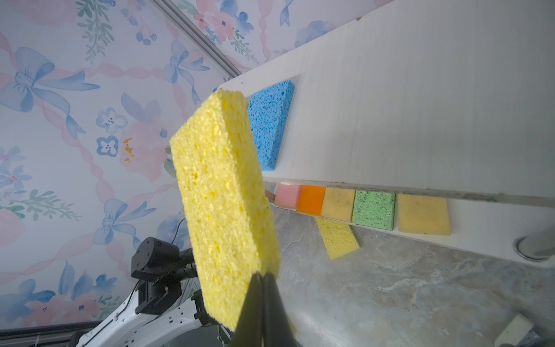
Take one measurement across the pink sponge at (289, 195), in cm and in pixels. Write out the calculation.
True span ≈ 6.5 cm
Edges: (276, 193), (298, 197)
Apparent span = √((298 − 276)² + (197 − 193)²) = 22 px
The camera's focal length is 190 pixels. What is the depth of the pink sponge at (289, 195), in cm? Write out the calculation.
Depth = focal length × true span / apparent span = 190 × 6.5 / 22 = 56.1 cm
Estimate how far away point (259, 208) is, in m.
0.095
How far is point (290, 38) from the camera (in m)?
0.602
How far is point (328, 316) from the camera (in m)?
0.457
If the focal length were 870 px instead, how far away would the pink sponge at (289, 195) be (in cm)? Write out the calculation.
Depth = focal length × true span / apparent span = 870 × 6.5 / 22 = 257.0 cm
